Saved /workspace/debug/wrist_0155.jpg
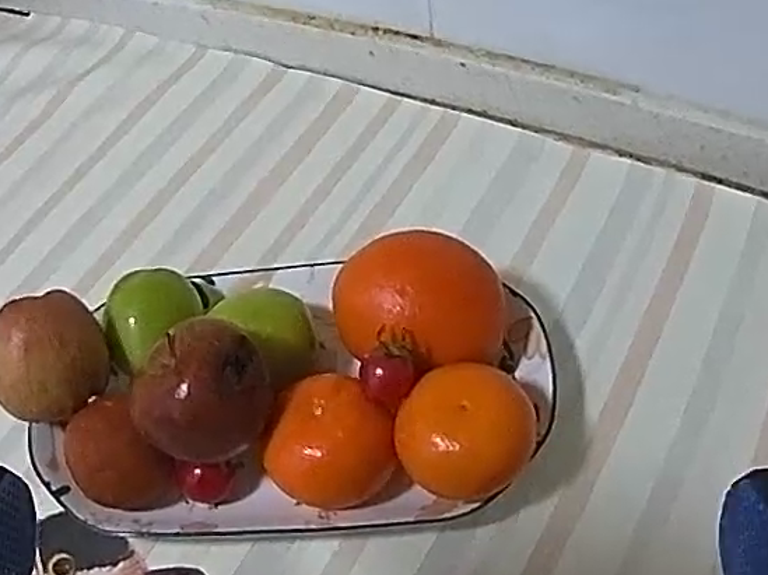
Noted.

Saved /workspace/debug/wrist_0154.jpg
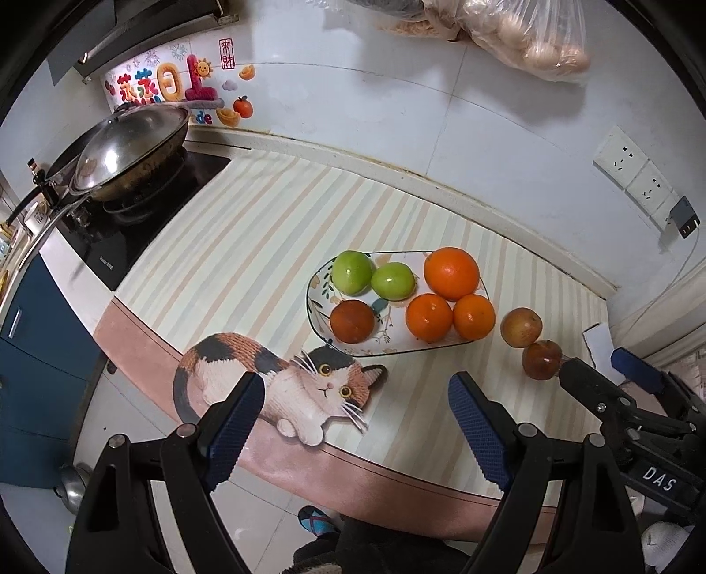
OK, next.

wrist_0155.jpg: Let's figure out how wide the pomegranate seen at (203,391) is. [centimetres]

6.4

